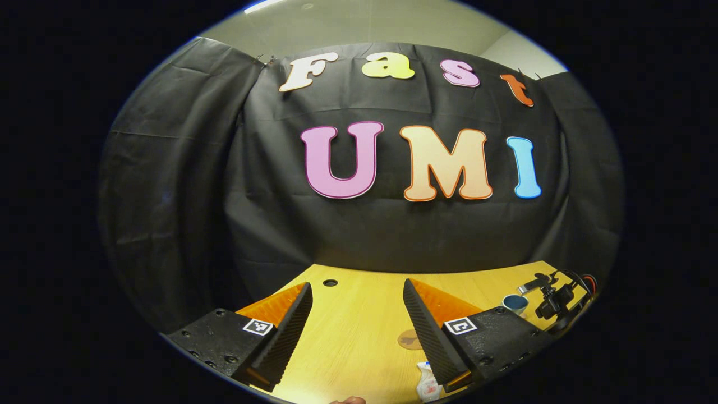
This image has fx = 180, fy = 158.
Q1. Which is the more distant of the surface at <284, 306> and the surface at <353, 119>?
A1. The surface at <353, 119>.

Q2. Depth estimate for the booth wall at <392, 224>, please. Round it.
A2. About 62 cm.

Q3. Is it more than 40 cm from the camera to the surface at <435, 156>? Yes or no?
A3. Yes.

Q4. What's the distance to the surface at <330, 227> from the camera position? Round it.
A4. About 65 cm.

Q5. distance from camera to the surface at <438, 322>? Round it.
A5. About 7 cm.

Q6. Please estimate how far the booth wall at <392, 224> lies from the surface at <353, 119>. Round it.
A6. About 47 cm.

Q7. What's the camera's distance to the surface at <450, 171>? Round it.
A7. About 57 cm.

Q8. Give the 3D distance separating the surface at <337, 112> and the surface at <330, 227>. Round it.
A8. About 51 cm.

